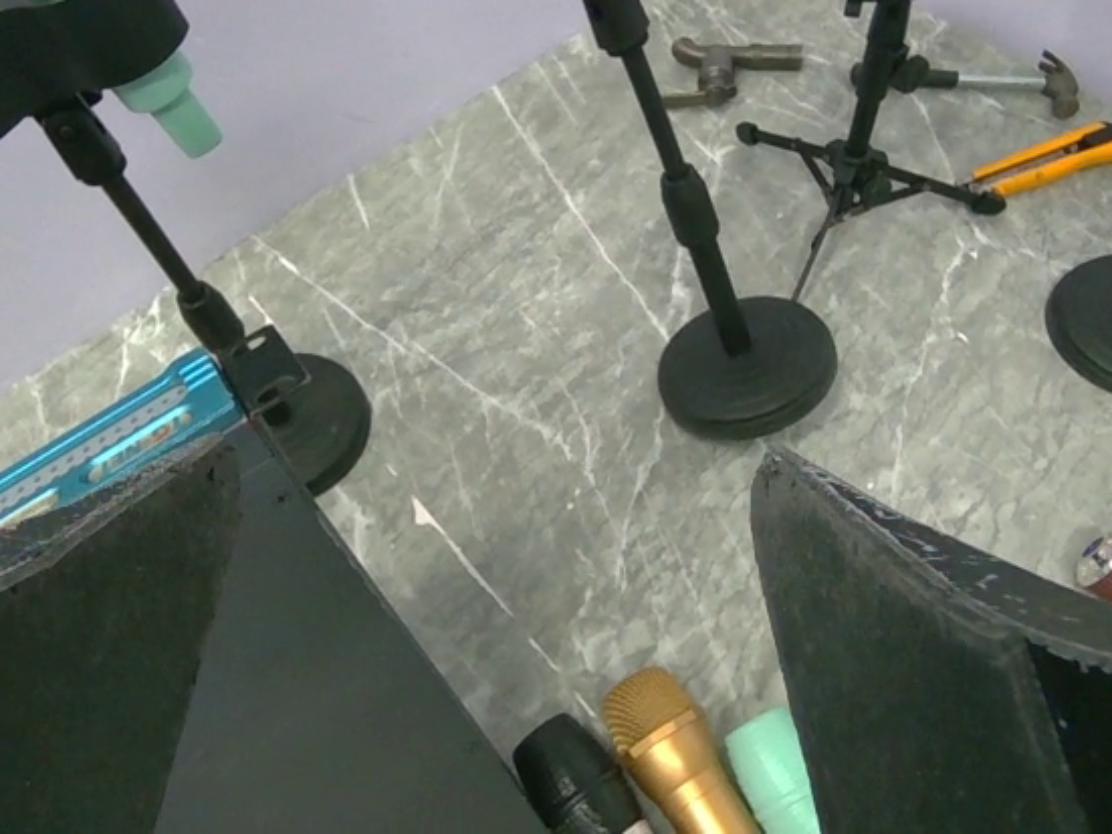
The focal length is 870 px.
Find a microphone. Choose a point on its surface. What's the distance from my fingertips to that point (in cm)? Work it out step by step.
Where the fingertips would meet: at (494, 457), depth ~ 14.9 cm
Microphone: at (660, 732), depth ~ 41.1 cm
Ahead = object depth - fingertip depth = 41.1 - 14.9 = 26.2 cm
Right of the fingertips ~ 6.8 cm
Down from the fingertips ~ 16.1 cm
Total distance = sqrt(ahead**2 + right**2 + down**2) = sqrt(26.2**2 + 6.8**2 + 16.1**2) = 31.5 cm
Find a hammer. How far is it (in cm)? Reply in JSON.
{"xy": [713, 57], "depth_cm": 71.3}
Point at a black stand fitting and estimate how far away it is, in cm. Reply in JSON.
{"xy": [7, 57], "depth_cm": 31.5}
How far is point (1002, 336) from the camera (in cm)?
56.4
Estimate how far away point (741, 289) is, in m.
0.607
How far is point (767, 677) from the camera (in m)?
0.464
